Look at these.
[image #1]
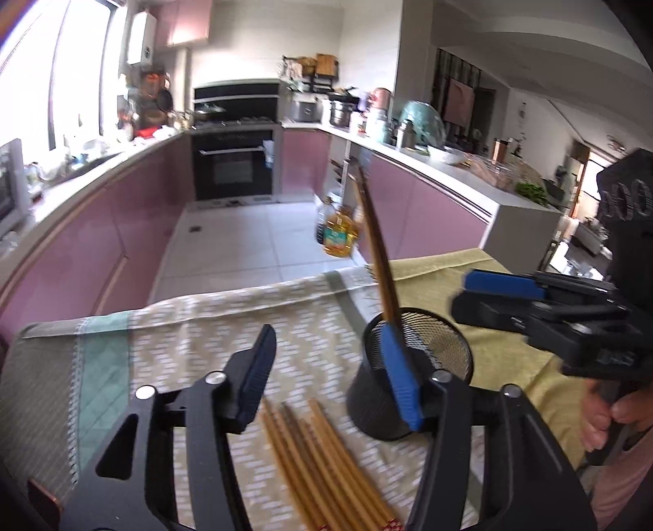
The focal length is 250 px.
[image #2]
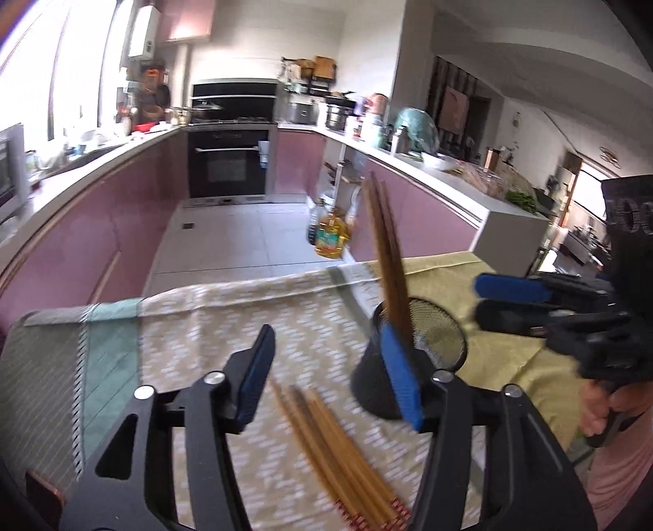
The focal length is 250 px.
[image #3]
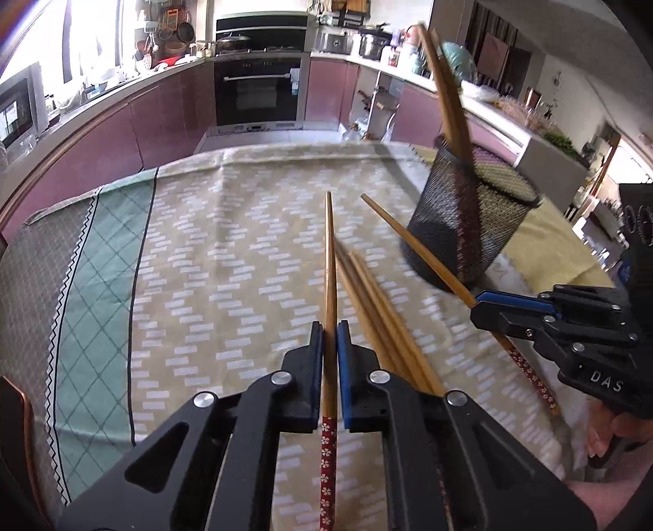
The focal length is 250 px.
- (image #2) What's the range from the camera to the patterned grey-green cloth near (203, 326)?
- It's 26.4cm away.
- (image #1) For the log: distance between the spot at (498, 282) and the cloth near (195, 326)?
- approx 29.8cm
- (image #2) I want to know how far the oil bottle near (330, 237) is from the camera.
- Looks like 171.1cm.
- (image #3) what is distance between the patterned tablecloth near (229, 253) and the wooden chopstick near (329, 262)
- Close to 8.1cm.
